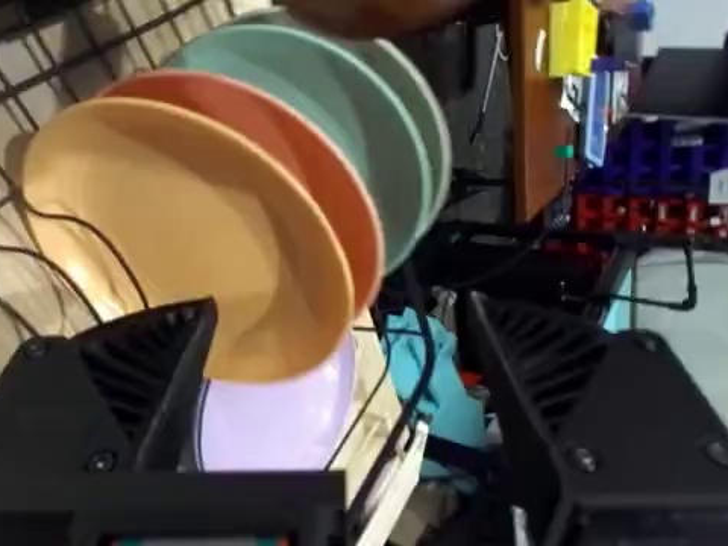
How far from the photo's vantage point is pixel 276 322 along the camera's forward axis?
11.58 inches

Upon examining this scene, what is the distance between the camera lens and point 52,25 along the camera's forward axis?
283mm

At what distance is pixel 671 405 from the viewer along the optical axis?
5.68 inches

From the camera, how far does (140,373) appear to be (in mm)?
153

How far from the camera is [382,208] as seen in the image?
0.325 meters

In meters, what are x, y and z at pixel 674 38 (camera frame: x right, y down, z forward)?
(1.601, -1.216, 2.933)

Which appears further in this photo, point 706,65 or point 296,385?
point 706,65

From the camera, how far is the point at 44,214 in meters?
0.274

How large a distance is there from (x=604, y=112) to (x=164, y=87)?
1.915 m

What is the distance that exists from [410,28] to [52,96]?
0.761ft

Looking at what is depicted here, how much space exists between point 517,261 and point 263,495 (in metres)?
2.338

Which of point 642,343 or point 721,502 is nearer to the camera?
point 721,502

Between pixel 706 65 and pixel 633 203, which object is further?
pixel 633 203

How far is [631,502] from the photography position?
12.2 centimetres

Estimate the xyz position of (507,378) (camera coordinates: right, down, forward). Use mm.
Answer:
(41, 31, 164)

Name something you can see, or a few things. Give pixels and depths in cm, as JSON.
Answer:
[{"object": "purple plate", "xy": [278, 417], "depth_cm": 43.2}, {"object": "orange-yellow plate", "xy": [187, 228], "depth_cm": 27.0}]

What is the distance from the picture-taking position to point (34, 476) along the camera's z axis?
11.3cm

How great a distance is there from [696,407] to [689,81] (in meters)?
2.669
